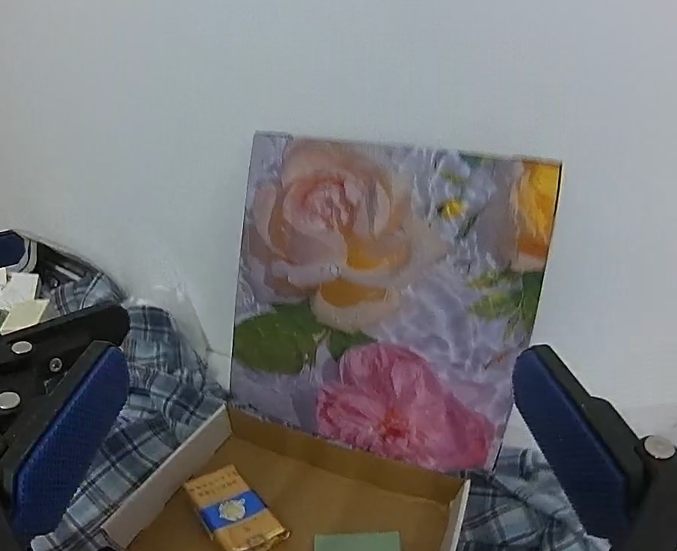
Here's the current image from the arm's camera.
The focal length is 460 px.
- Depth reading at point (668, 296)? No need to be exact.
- 35 cm
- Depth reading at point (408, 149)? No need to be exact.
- 38 cm
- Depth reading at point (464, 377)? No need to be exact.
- 39 cm
